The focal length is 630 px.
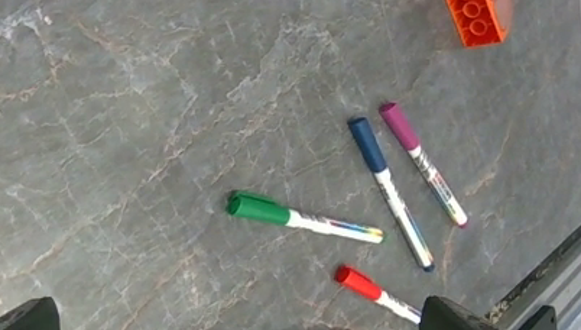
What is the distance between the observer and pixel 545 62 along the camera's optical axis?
0.647 meters

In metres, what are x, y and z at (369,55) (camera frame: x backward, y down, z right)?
(-0.437, -0.072, 0.052)

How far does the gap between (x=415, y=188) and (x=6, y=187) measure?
0.308 metres

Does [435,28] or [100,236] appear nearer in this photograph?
[100,236]

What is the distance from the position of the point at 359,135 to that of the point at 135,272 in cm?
18.5

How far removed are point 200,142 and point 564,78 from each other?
49.3 cm

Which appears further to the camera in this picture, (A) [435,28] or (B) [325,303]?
(A) [435,28]

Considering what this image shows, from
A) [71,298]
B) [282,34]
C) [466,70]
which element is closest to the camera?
[71,298]

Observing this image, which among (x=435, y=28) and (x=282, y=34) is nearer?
(x=282, y=34)

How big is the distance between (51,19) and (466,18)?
13.65 inches

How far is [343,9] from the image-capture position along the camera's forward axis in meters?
0.417

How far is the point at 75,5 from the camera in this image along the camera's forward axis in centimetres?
28.1

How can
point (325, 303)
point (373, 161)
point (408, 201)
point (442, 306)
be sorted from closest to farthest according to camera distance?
point (442, 306)
point (325, 303)
point (373, 161)
point (408, 201)

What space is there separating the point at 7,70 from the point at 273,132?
0.514 ft

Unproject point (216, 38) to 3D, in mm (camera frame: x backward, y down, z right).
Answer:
(-339, -66, -40)

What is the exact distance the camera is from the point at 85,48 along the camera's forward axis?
28.4 centimetres

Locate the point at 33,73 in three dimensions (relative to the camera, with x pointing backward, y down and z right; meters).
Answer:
(-0.265, -0.039, -0.110)

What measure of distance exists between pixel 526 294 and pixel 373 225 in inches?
10.78

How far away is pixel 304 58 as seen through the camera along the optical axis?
0.390 meters

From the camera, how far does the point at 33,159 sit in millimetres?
264

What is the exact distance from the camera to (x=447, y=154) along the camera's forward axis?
512 mm

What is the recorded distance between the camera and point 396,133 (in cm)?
45.3

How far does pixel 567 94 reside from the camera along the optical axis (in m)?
0.690
